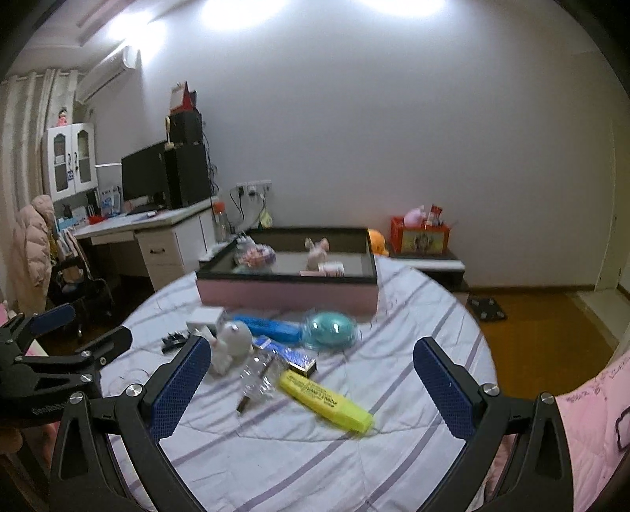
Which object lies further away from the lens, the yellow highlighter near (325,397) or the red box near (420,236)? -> The red box
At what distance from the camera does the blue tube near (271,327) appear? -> 29.4 cm
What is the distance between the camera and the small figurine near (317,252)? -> 42.3 cm
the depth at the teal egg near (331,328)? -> 27.1 cm
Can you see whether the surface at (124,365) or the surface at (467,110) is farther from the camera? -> The surface at (467,110)
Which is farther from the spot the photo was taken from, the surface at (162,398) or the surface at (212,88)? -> The surface at (212,88)
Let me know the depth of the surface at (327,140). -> 125.2 cm
